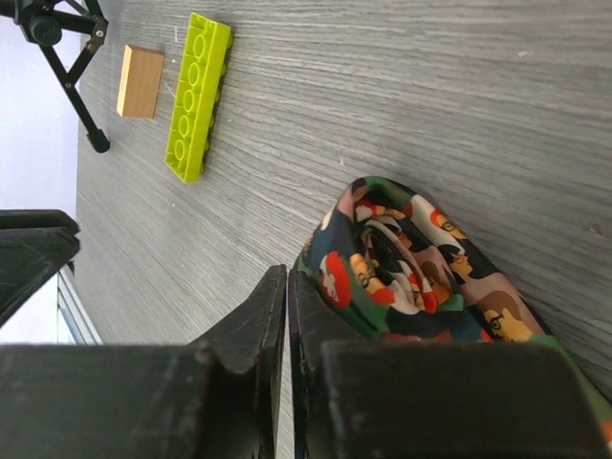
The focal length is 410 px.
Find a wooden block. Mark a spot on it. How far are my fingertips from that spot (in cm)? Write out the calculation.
Where the fingertips would meet: at (284, 277), depth ~ 14.9 cm
Wooden block: at (142, 62), depth ~ 29.5 cm
Forward = object depth - fingertip depth = 29.5 - 14.9 = 14.6 cm
Right of the fingertips ~ -10.5 cm
Down from the fingertips ~ -13.7 cm
Total distance = sqrt(forward**2 + right**2 + down**2) = sqrt(14.6**2 + (-10.5)**2 + (-13.7)**2) = 22.6 cm
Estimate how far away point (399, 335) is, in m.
0.111
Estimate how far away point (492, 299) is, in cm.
12.2
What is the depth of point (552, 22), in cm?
11.6
